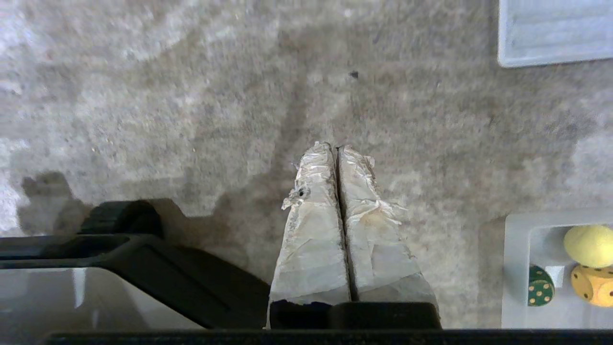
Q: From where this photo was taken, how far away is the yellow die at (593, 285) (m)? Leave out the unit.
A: 0.466
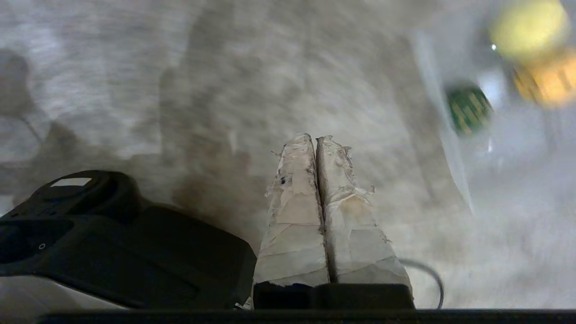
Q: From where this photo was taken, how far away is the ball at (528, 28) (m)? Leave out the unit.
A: 0.359
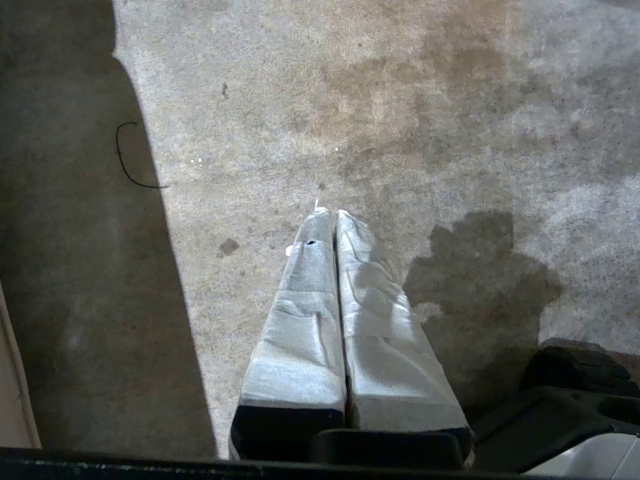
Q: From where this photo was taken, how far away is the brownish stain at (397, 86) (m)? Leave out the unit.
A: 0.530
